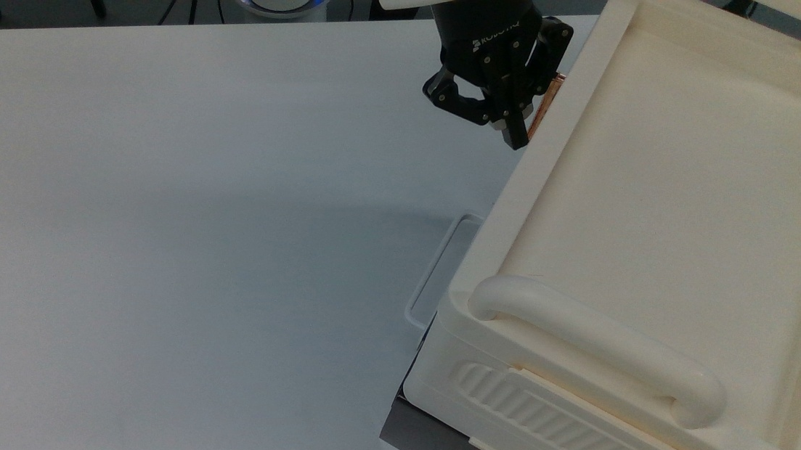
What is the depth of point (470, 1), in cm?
46.8
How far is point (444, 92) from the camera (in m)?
0.53
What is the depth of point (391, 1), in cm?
44.0
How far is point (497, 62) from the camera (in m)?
0.53
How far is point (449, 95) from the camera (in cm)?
53.3
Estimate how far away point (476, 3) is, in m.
0.47
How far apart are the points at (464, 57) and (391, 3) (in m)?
0.10
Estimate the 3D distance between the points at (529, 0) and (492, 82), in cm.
6.8
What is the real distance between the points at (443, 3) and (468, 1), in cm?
2.0
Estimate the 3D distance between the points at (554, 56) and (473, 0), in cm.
10.7
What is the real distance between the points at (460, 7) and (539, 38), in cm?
9.6
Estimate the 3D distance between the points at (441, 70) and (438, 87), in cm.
1.4
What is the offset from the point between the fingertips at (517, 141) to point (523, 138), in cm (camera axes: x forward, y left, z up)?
-1.1, -0.2, 0.1
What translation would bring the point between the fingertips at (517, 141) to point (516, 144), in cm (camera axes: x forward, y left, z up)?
-1.2, 0.4, -0.4
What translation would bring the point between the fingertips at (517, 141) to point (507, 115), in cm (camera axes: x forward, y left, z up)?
-3.4, 1.8, 1.7
